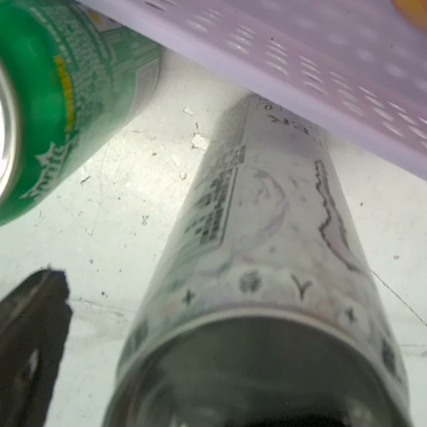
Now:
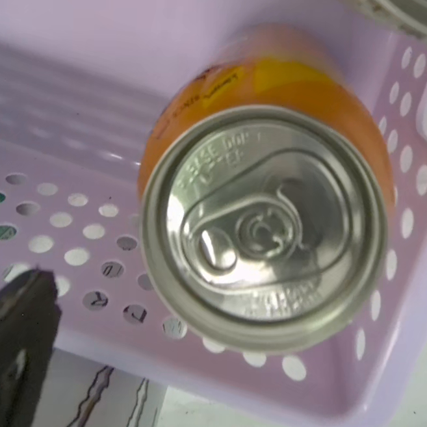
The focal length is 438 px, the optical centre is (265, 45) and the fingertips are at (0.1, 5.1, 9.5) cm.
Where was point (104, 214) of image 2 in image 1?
[277, 47]
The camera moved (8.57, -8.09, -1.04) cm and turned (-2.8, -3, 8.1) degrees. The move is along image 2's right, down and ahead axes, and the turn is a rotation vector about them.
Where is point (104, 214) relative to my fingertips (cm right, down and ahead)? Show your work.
In image 1: (277, 47)
Lens distortion: small
With the camera's turn undone = (277, 47) rotated by (2.8, 3, -8.1) degrees = (299, 22)
Parallax in x = 299 − 104 = 195 px
Pixels from centre = 299 − 265 = 34 px
Depth = (focal length × move right − pixels from centre × move ahead) ÷ parallax = (438 × 8.57 − 34 × (-1.04)) ÷ 195 = (3753.66 − (-35.36)) ÷ 195 = 3789.02 ÷ 195 = 19.4 cm
Right of the camera ≈ -7.1 cm
Down from the camera ≈ 7.0 cm
From the fingertips = (right, down, depth) − fingertips = (-7.1, 7.0, 19.4) − (0.1, 5.1, 9.5) = (-7.2, 1.9, 9.9) cm
Would closing now pinch that exact spot? no
